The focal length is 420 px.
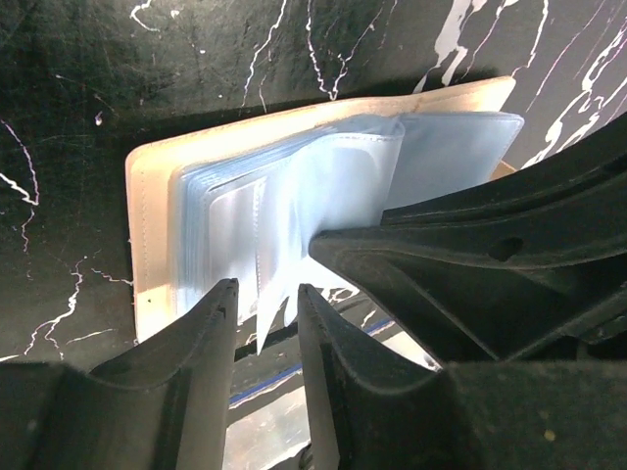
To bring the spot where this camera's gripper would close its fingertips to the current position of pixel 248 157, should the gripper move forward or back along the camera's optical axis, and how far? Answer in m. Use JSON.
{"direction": "back", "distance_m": 0.028}

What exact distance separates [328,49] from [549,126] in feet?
0.64

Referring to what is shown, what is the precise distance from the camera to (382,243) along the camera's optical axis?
0.15 m

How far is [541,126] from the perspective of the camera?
0.25 meters

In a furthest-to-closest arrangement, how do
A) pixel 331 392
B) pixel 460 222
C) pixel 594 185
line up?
pixel 460 222
pixel 594 185
pixel 331 392

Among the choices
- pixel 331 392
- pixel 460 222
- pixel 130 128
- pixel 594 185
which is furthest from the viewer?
pixel 460 222

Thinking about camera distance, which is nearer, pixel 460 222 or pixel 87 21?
pixel 87 21

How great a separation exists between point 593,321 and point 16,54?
143mm

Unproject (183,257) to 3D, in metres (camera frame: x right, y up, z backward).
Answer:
(-0.042, -0.007, -0.133)

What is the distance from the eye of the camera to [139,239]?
0.402 feet

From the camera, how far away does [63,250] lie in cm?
11.2

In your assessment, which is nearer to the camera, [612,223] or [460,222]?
[612,223]

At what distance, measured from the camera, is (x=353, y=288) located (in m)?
0.28

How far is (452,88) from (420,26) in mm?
37

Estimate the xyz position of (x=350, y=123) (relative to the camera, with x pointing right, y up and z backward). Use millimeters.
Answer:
(11, 35, -137)

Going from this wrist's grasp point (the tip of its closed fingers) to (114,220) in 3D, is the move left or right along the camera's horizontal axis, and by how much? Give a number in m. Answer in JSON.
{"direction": "left", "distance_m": 0.039}

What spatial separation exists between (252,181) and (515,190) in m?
0.08

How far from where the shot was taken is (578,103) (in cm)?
25.7

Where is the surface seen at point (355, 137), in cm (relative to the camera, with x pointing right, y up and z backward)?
(1.3, 3.1, -13.7)

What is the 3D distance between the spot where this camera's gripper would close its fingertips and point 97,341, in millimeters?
69

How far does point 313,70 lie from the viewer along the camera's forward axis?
4.68 inches

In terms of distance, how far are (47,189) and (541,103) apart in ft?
0.75

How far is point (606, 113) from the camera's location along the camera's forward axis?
0.30m

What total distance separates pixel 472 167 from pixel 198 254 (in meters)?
0.13

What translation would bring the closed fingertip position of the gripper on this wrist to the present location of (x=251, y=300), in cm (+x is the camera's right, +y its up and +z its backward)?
(-0.8, -0.7, -2.0)

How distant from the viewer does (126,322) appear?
6.13 inches
